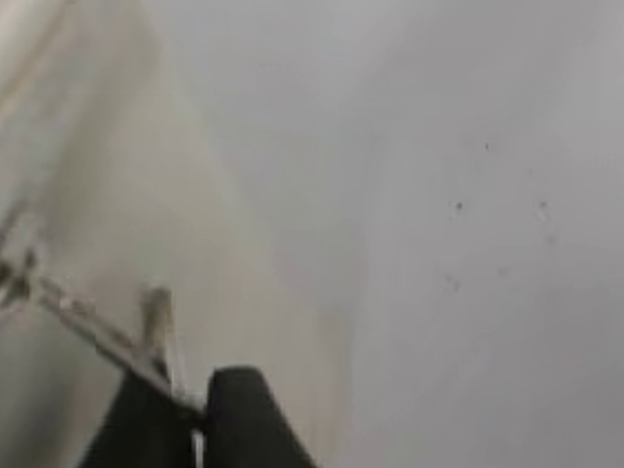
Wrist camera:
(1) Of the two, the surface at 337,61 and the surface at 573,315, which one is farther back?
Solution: Of the surface at 337,61 and the surface at 573,315, the camera is farther from the surface at 337,61.
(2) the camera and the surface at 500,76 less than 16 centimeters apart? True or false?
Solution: False
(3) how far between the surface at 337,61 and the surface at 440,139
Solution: The surface at 337,61 and the surface at 440,139 are 3.2 centimeters apart.
